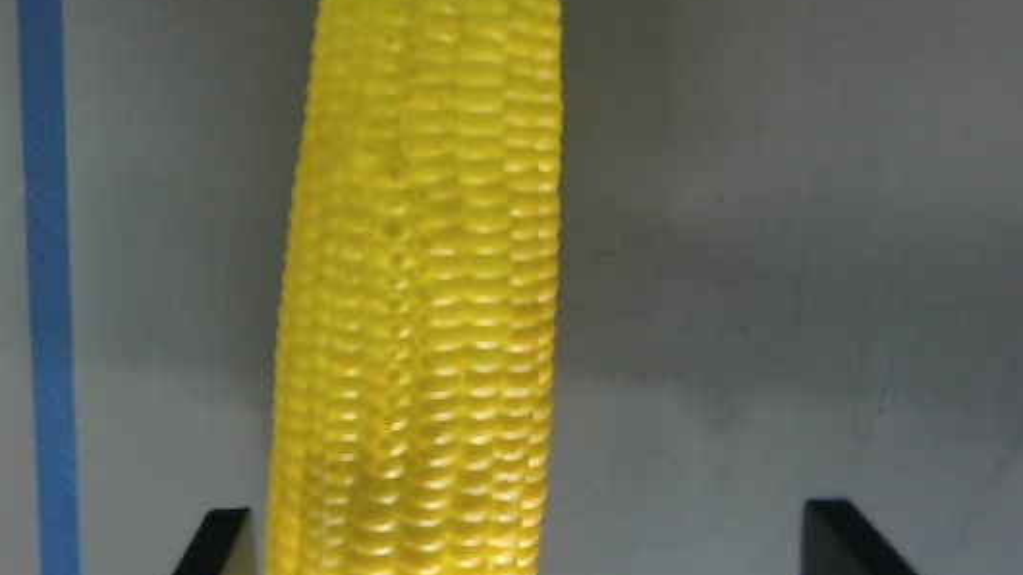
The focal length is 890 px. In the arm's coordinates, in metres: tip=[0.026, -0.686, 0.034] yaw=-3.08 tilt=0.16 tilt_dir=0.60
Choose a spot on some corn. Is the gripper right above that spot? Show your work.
Corn: at (414, 377)
Going straight down, the gripper lands at: (520, 526)
Error right in the image ~ -0.016 m
Error up in the image ~ 0.033 m
Image right, in the arm's axes = (cos(yaw), sin(yaw)) = (cos(-3.08), sin(-3.08)) = (-0.998, -0.062)
Image up, in the arm's axes = (-sin(yaw), cos(yaw)) = (0.062, -0.998)
Move = error right * image right + error up * image up = -0.016 * (-0.998, -0.062) + 0.033 * (0.062, -0.998) = (0.018, -0.032) m
Goal = tip + move = (0.026, -0.686) + (0.018, -0.032) = (0.044, -0.718) m
Distance to move = sqrt(0.018**2 + (-0.032)**2) = 0.037 m
Lined up (within 0.02 m)? 0.037 >= 0.02, so no
